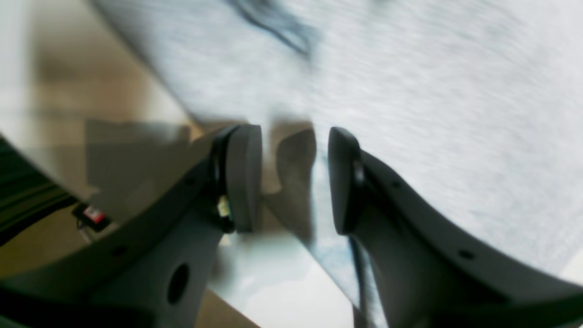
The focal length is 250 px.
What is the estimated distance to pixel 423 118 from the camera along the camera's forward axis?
0.449ft

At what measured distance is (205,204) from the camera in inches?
3.09

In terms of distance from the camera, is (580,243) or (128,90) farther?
(580,243)

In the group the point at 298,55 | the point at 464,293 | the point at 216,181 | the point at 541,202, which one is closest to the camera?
the point at 464,293

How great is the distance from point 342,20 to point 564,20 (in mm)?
137

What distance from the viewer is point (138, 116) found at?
0.112 m

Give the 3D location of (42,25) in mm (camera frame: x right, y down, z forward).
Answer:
(-102, -56, 99)

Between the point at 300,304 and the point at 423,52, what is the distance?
0.514 ft

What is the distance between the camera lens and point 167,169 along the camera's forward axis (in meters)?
0.119

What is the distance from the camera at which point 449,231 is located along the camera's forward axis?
6.1 centimetres

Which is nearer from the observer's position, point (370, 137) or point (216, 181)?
point (216, 181)

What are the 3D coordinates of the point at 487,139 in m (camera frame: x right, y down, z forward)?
(0.115, -0.015, 0.147)

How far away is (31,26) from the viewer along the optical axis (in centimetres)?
9.8

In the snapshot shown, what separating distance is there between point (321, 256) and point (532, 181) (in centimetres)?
14.6

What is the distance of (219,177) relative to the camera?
0.080 m

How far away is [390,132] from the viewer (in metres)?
0.135

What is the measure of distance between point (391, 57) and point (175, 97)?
0.351 ft

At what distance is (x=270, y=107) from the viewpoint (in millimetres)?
121

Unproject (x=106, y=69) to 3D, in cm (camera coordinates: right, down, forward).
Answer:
(-8.0, -4.1, 10.6)

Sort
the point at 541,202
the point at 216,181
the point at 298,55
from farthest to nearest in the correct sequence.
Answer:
the point at 541,202 > the point at 298,55 > the point at 216,181

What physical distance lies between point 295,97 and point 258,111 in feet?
0.064

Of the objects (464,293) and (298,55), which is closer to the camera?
(464,293)

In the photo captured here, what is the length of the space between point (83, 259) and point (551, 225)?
25.5 cm
